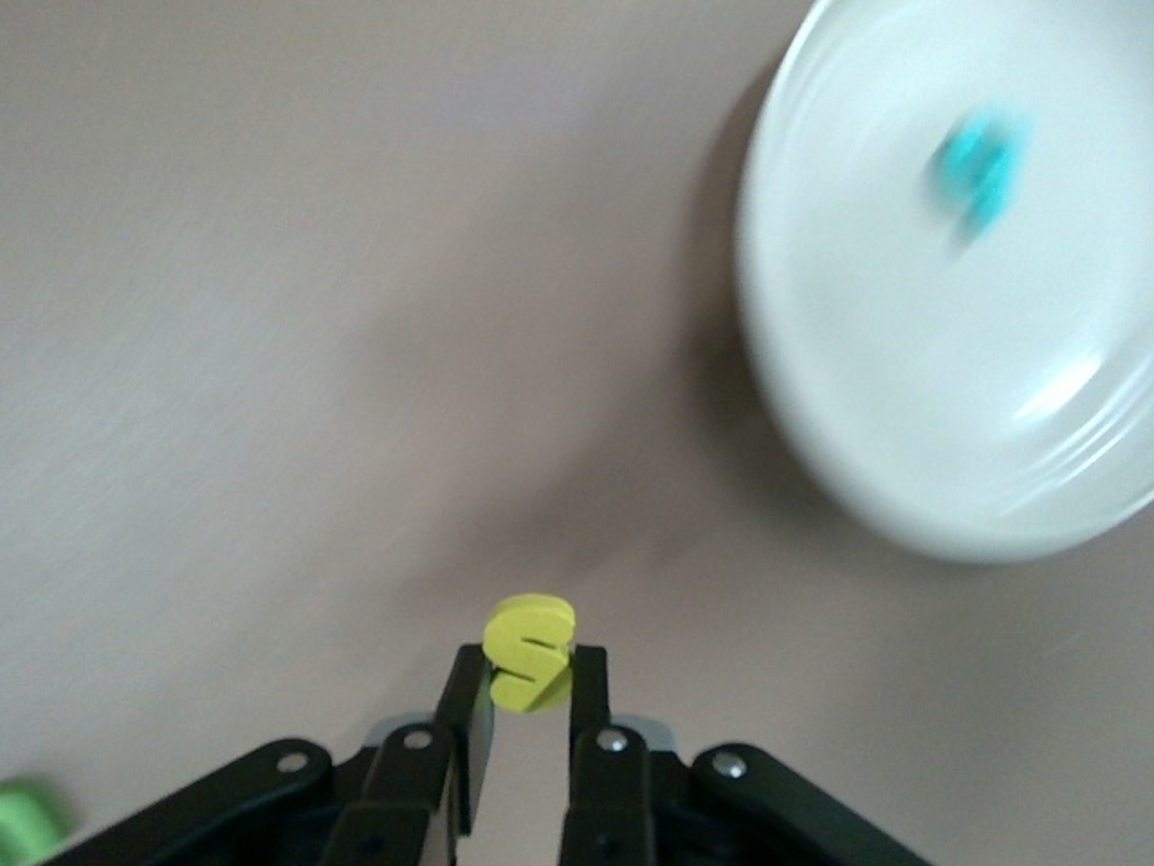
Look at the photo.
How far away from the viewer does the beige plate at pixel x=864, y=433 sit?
Roughly 23.0 cm.
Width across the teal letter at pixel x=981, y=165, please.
I'd say 3.6 cm.
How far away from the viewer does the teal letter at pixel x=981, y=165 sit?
The camera is 22.3 cm from the teal letter at pixel x=981, y=165.
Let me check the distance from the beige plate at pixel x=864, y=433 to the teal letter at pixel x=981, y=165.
About 9.4 cm apart.
